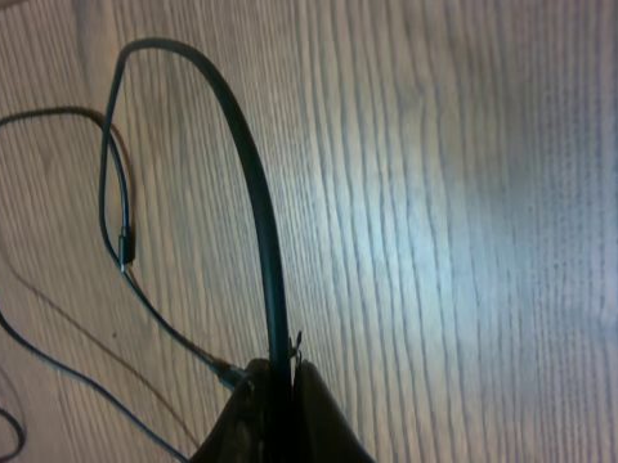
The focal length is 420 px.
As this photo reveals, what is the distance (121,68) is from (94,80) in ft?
0.09

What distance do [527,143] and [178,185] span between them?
21.8 centimetres

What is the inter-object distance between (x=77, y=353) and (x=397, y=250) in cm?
29.9

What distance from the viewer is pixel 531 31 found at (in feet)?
0.69

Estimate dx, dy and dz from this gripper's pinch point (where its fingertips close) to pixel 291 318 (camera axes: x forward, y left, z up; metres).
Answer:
(0.194, 0.008, -0.025)

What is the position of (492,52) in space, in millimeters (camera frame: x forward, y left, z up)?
(217, -94, 92)

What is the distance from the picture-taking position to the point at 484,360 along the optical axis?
0.841 feet

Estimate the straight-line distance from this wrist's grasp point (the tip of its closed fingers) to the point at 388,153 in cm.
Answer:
17.6

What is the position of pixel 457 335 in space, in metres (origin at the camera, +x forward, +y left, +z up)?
(0.258, -0.090, -0.063)

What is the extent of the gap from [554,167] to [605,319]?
0.290 feet

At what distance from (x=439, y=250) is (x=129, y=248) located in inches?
8.91

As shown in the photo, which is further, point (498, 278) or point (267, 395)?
point (498, 278)

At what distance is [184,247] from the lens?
302mm

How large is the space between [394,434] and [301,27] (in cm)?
26.8

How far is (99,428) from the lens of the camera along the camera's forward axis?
379 mm

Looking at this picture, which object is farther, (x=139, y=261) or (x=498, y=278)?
(x=139, y=261)

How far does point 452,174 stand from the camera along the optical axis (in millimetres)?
236

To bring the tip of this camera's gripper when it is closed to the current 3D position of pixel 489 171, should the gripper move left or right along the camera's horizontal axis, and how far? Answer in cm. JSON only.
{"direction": "right", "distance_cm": 10.2}

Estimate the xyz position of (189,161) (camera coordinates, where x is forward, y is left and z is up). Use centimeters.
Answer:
(28.4, 8.2, 4.8)

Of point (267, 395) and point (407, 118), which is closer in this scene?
point (267, 395)

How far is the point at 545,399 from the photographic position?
0.25m

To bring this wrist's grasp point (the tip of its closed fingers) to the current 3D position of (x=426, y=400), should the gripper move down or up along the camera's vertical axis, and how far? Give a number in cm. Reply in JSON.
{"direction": "down", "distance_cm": 7.5}

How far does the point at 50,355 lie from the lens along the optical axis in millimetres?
377

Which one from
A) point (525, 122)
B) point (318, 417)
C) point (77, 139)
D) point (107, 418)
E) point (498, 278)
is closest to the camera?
point (318, 417)

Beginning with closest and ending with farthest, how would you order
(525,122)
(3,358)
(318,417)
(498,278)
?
(318,417) < (525,122) < (498,278) < (3,358)

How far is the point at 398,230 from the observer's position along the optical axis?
253mm

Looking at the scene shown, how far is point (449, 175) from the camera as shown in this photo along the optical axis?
0.24 metres
